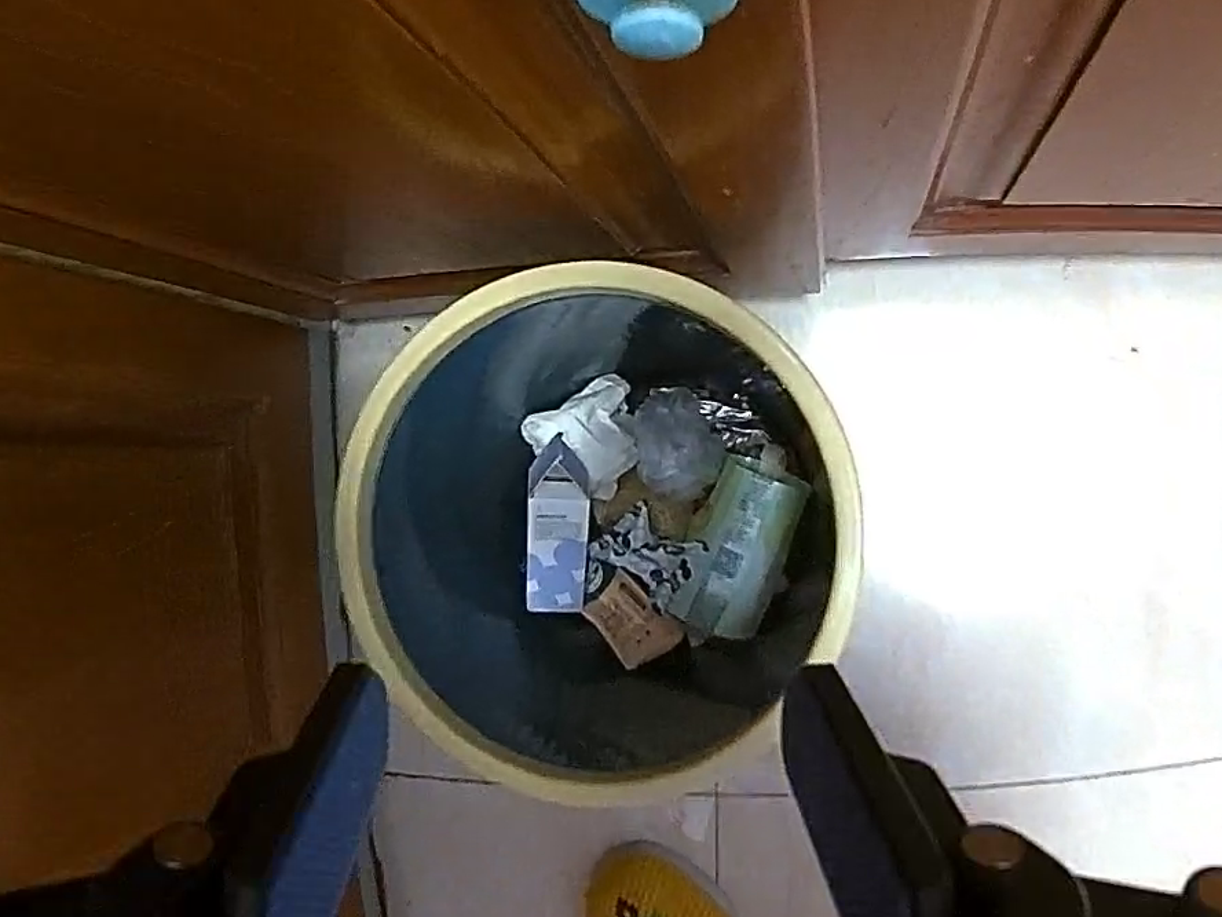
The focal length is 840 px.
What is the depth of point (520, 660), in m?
0.49
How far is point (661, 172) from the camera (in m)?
0.30
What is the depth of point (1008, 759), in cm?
52.6
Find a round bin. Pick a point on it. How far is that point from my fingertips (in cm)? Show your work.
Where the fingertips would meet: at (590, 688), depth ≈ 12.9 cm
Round bin: at (523, 696), depth ≈ 45.0 cm
Forward = object depth - fingertip depth = 45.0 - 12.9 = 32.1 cm
Right of the fingertips ≈ -3.4 cm
Down from the fingertips ≈ 9.5 cm
Distance = √(forward² + right² + down²) = √(32.1² + (-3.4)² + 9.5²) = 33.6 cm
